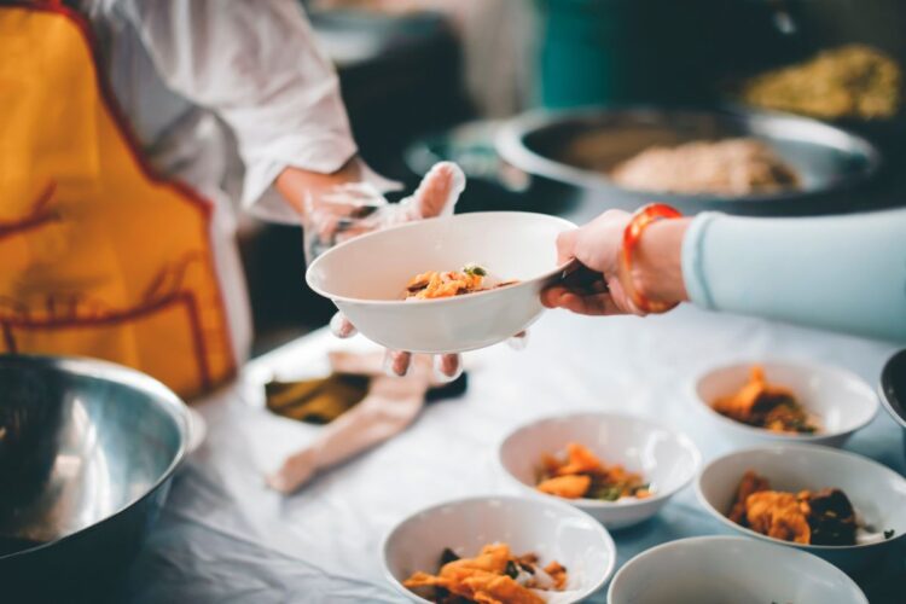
farther object (the point at x=533, y=289 | the orange food in bowl near x=587, y=477)	the orange food in bowl near x=587, y=477
farther object (the orange beaded bracelet | the point at x=274, y=199)	the point at x=274, y=199
farther object (the large metal pan near x=645, y=128 | the white bowl near x=443, y=248)	the large metal pan
farther object (the point at x=99, y=33 | the point at x=790, y=143)	the point at x=790, y=143
the clear plastic glove depth	102.6 cm
